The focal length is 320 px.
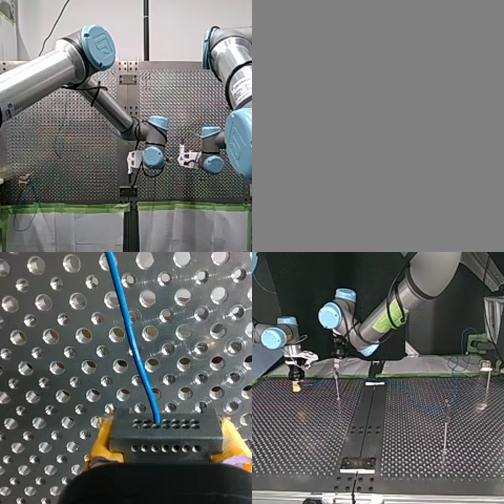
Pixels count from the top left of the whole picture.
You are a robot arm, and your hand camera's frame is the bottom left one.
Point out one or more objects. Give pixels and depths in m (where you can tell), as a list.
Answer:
- blue cable (133, 340)
- dark connector (165, 430): 0.115 m

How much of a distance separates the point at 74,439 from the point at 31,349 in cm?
6.8

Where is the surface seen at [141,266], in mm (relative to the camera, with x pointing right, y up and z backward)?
(8, 61, -174)

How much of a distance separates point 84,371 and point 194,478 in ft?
0.454

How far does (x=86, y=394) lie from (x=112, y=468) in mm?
132

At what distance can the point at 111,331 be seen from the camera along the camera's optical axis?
19.1cm

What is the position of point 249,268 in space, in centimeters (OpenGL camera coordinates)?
(6.6, 5.9, -16.5)

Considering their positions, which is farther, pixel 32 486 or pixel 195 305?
pixel 32 486

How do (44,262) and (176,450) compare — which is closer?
(176,450)

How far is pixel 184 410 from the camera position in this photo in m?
0.205

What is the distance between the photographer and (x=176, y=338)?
0.187m

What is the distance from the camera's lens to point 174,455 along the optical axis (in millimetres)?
113

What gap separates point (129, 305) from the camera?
18.3cm

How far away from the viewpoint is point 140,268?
0.174 meters

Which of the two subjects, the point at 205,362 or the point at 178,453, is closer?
the point at 178,453

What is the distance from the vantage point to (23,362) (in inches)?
8.19

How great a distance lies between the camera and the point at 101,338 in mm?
194
